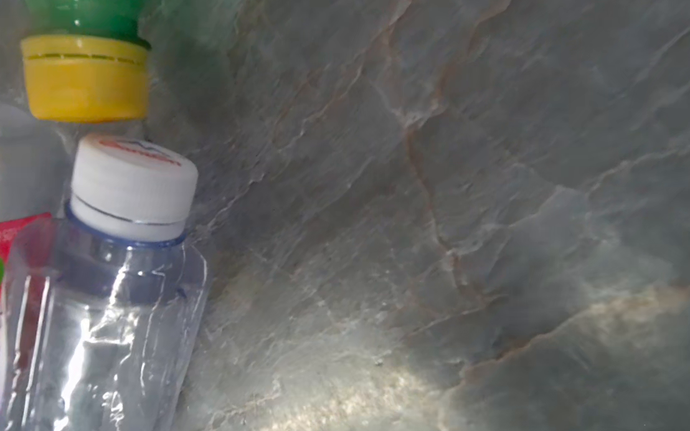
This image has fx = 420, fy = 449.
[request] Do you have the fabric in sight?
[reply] No
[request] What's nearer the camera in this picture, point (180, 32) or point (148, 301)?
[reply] point (148, 301)
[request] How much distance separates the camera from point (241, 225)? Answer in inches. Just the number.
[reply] 5.2
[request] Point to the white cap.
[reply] (134, 192)
